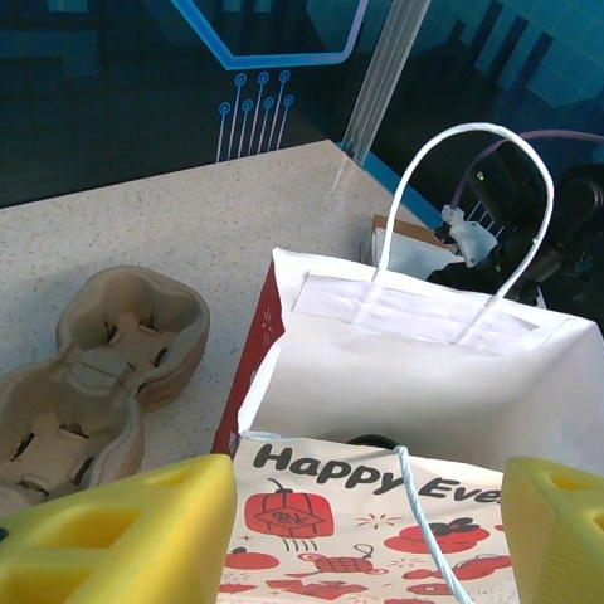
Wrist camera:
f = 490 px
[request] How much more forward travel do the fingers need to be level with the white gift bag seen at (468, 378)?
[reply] Approx. 22.3 cm.
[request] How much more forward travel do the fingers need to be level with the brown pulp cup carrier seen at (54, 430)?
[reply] Approx. 20.3 cm.
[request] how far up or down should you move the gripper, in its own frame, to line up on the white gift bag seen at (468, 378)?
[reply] The TCP, moving up or down in the gripper frame to center on the white gift bag seen at (468, 378), needs to go 13.7 cm down.
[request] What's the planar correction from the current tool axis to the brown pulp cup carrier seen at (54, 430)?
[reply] It's 23.1 cm to the left and 17.5 cm down.
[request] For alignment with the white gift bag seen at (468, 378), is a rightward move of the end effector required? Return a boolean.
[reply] true
